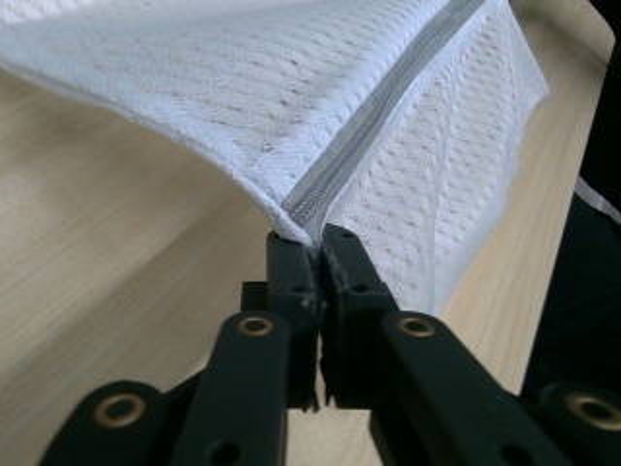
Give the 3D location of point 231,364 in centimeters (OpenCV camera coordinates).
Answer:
(-1.2, 1.9, 6.1)

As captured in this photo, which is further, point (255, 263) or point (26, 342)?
point (255, 263)

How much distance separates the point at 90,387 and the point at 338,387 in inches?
2.75

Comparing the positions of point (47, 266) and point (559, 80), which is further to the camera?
point (559, 80)

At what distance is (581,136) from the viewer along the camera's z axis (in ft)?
1.101

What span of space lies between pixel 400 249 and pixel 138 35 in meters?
0.119

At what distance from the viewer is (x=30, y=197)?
114mm

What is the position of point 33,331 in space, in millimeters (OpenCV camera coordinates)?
(-72, 26, 103)

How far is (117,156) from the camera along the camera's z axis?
13.3 cm

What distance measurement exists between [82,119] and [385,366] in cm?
12.1

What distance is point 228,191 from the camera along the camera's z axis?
14.9 cm

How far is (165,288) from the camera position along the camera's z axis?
0.126 meters

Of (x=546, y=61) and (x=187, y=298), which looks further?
(x=546, y=61)

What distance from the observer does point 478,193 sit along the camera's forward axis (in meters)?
0.207

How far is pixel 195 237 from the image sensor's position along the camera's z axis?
137 mm

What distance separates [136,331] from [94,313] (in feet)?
0.042

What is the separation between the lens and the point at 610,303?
12.90 inches

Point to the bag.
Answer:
[181,88]
